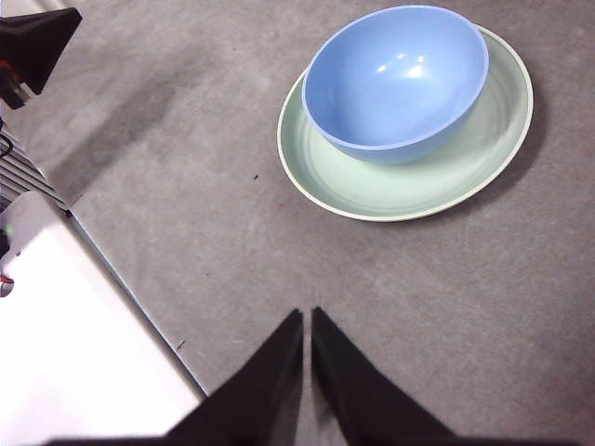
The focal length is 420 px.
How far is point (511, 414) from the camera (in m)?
0.24
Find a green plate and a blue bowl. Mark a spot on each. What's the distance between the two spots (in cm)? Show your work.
Green plate: at (358, 190), depth ≈ 34.0 cm
Blue bowl: at (393, 84), depth ≈ 35.9 cm
Difference in the image plane ≈ 9.8 cm
Depth difference = 35.9 − 34.0 = 1.9 cm
Distance = √(difference in the image plane² + depth difference²) = √(9.8² + 1.9²) = 10.0 cm
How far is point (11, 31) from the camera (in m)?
0.34
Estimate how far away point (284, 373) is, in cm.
8.5
